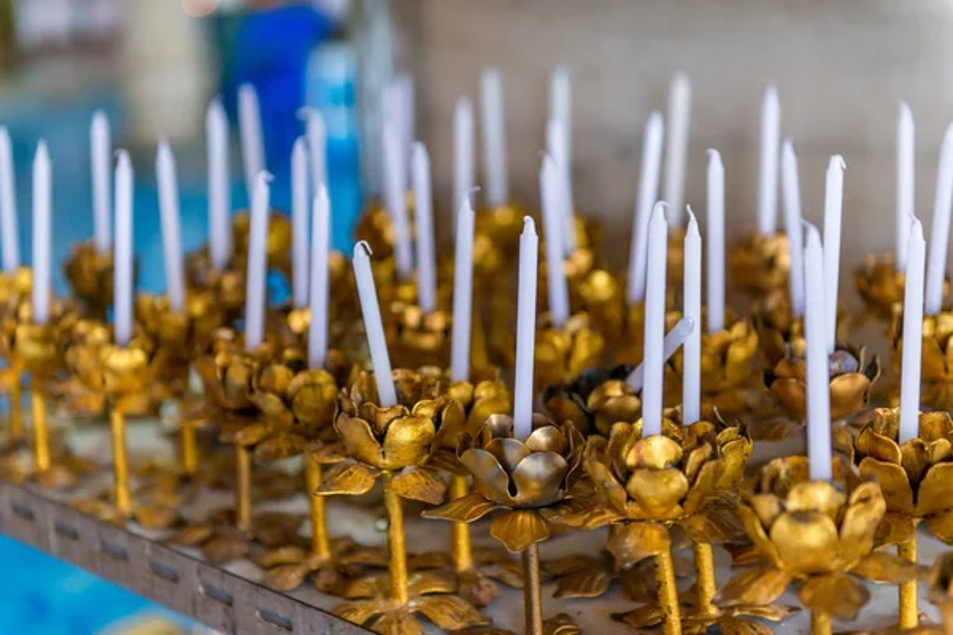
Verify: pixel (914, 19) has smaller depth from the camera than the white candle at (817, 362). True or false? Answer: false
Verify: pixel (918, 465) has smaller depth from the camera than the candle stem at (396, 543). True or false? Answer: true
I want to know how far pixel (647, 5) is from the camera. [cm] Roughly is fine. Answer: Pixel (647, 5) sits about 171 cm away.
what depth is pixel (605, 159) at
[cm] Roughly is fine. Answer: I'd say 178 cm.
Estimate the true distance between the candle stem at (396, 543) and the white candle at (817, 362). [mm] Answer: 329 mm or so.
